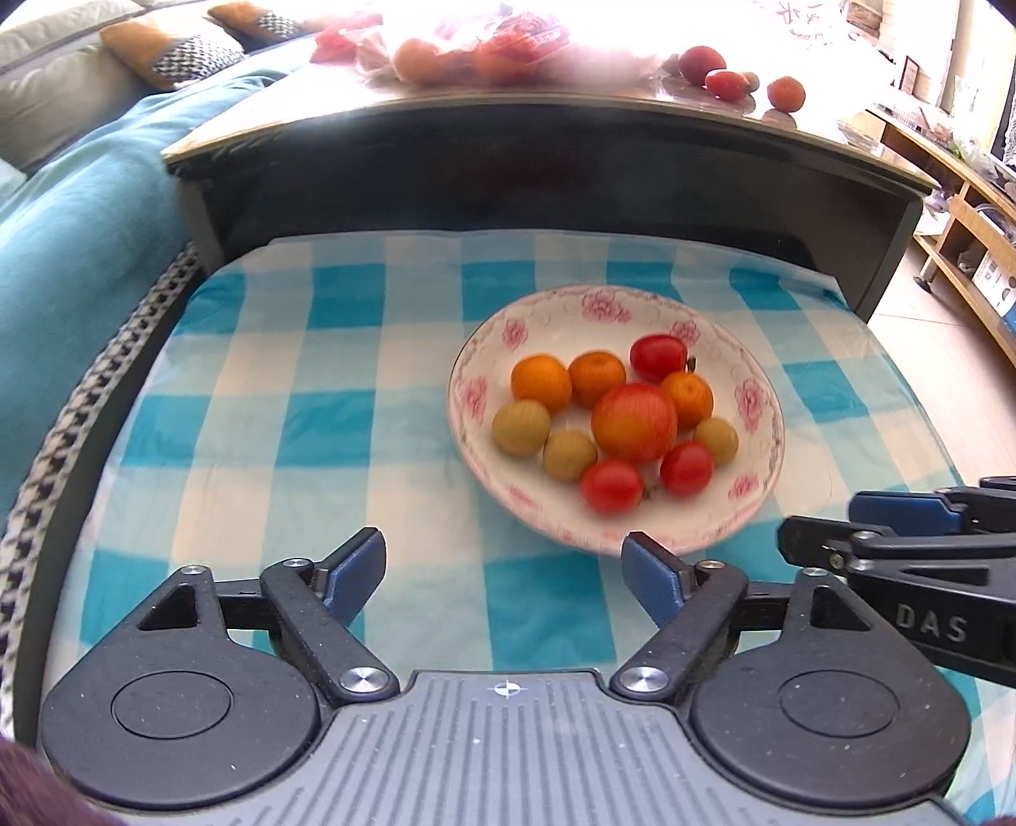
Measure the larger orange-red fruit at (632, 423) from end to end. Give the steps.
Physical size ≈ 4.3 cm
Edge pixels: (591, 423), (677, 423)
Apparent size = 677 - 591 = 86 px
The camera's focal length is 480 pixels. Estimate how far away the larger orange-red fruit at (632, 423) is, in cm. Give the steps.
Distance = focal length × physical size / apparent size = 480 × 4.3 / 86 = 24.0 cm
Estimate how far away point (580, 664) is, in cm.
19.1
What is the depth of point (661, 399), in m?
0.228
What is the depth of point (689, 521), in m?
0.217
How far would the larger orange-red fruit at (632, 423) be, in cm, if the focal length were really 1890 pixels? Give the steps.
Distance = focal length × physical size / apparent size = 1890 × 4.3 / 86 = 94.5 cm
